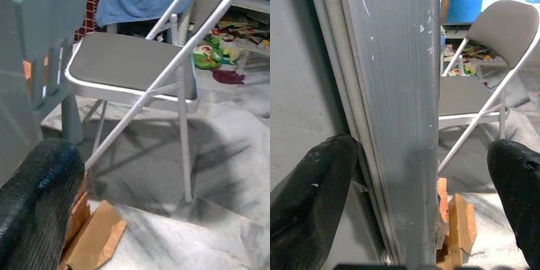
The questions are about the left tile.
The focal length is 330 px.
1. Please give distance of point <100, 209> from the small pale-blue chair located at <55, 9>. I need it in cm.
My estimate is 53.9 cm.
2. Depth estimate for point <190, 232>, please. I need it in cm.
98.1 cm or so.
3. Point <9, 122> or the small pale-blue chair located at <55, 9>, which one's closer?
Should be point <9, 122>.
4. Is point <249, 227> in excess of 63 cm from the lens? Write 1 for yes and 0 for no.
1
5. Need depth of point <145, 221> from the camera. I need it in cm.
It's about 99.9 cm away.
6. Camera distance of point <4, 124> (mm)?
Looks like 638 mm.
